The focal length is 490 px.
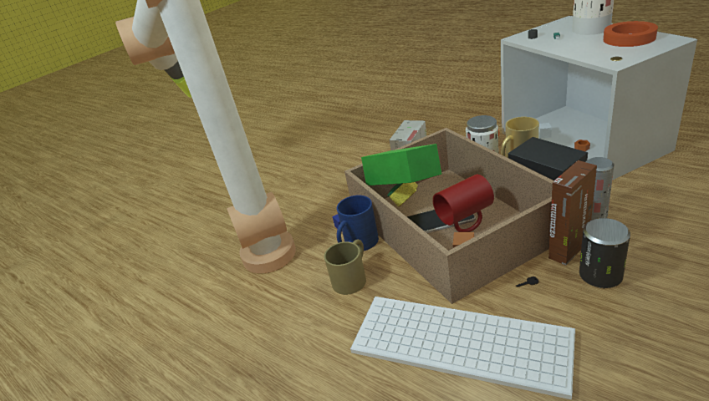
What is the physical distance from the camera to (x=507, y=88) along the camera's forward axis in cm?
136.1

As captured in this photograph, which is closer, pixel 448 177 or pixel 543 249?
pixel 543 249

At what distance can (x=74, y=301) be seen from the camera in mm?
1141

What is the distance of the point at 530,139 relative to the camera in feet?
3.91

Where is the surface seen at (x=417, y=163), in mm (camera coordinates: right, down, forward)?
(133, -79, 1042)

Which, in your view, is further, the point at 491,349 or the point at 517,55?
the point at 517,55

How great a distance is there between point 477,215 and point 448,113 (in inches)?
23.97

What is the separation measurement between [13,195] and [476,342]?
5.371 ft

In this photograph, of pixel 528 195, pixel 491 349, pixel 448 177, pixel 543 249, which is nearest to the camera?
pixel 491 349

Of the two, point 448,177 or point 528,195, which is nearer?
point 528,195

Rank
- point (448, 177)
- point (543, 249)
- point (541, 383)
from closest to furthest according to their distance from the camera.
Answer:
1. point (541, 383)
2. point (543, 249)
3. point (448, 177)

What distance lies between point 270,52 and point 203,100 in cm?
178.6

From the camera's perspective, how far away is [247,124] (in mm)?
1835

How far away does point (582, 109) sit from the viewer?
4.704 ft

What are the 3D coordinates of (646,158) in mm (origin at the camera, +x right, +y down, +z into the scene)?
(698, -101, 1179)

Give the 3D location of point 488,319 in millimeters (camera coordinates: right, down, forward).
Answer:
(235, 208, 862)

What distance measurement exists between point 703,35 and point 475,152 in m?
1.23

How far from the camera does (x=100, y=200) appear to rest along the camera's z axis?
1.54 metres

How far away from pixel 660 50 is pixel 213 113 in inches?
37.04

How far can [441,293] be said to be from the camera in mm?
955

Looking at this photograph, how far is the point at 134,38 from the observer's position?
3.455 feet

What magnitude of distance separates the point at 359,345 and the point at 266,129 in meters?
1.08

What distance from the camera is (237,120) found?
0.97 meters
